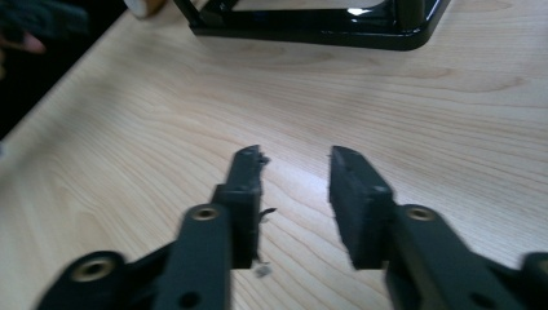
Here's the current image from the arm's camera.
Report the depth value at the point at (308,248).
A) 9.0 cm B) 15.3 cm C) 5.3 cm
B
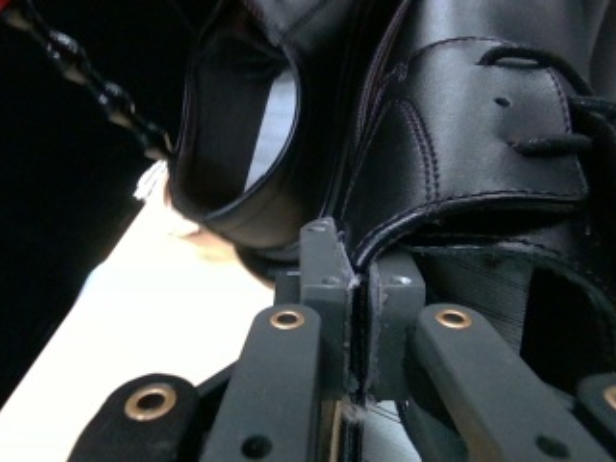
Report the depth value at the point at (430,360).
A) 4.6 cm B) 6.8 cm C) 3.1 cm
B
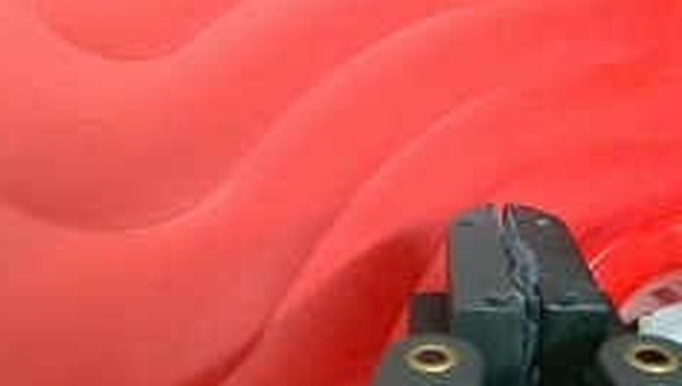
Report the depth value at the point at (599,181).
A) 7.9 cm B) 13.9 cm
B
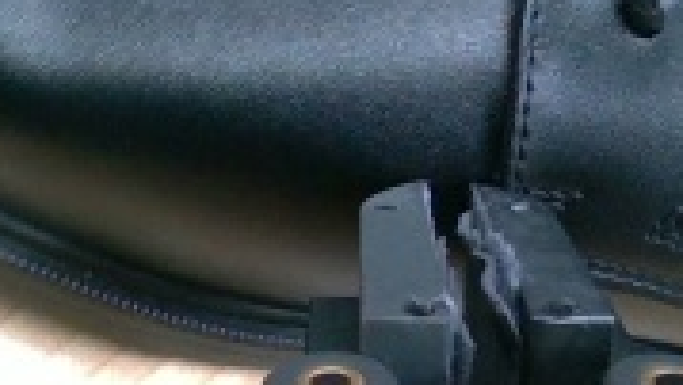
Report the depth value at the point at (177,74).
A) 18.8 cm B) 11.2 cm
B
